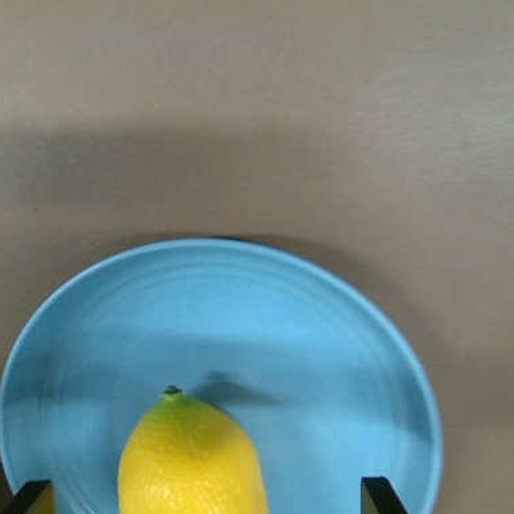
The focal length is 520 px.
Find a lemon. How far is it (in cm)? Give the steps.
Position in the image: (191, 485)
Edges: (120, 502), (262, 482)
Size in the image = √((262 − 120)² + (502 − 482)²) = 143 px
Real size ≈ 5.9 cm
Distance = focal length × real size / size in the image = 520 × 5.9 / 143 = 21.5 cm
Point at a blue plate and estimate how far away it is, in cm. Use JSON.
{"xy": [235, 321], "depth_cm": 23.0}
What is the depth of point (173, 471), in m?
0.198
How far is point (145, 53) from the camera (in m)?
0.213
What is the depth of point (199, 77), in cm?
21.3
